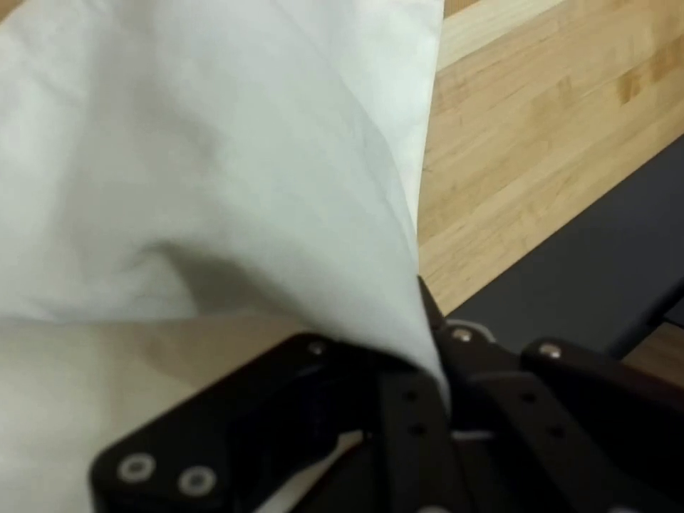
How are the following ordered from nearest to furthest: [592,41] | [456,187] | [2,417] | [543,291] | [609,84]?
[2,417]
[456,187]
[592,41]
[609,84]
[543,291]

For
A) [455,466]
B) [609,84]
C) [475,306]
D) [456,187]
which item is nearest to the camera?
[455,466]

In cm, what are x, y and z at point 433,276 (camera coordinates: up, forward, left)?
(-1.4, 37.3, -6.4)

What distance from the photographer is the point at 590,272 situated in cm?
217.6

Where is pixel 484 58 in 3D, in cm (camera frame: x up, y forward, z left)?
(12.3, 33.3, -8.8)

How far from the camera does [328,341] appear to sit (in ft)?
0.392

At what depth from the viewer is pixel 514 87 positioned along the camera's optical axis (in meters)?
0.356

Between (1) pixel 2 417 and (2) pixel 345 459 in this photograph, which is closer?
(2) pixel 345 459

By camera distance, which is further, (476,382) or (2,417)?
(2,417)

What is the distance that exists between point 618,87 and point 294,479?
423mm

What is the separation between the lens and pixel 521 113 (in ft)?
1.212

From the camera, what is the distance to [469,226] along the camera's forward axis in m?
0.377

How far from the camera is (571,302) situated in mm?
2175

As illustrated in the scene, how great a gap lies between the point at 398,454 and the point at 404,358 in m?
0.034

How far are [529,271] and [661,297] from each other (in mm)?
1117

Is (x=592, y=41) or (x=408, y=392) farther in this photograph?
(x=592, y=41)

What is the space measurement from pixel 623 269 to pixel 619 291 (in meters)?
0.107

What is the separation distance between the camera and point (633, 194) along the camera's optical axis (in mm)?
2151

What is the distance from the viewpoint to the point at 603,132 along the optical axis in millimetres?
432

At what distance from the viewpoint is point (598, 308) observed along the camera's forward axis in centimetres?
232.1

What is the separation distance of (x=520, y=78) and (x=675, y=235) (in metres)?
2.531

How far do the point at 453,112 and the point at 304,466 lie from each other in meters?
0.268

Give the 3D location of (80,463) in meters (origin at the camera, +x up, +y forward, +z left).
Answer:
(-0.096, 0.233, 0.121)
